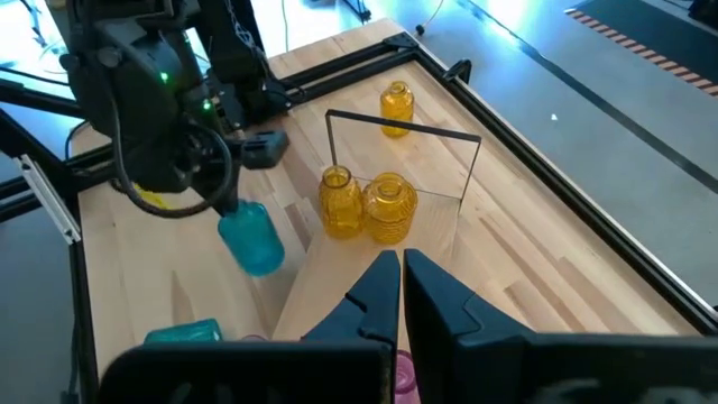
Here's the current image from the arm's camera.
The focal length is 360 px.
Input: Pick the farther one: the surface at (104, 205) or the surface at (650, 209).
Output: the surface at (650, 209)
Input: What depth does the camera see the surface at (622, 170) at?
Output: roughly 167.6 centimetres
Input: hey which is further back, the surface at (286, 238) or the held teal vase at (251, 238)
Output: the surface at (286, 238)
Input: Farther one, the surface at (540, 57) or the surface at (29, 42)?
Output: the surface at (29, 42)
Input: What is the depth value of the surface at (237, 81)?
Output: roughly 65.5 centimetres
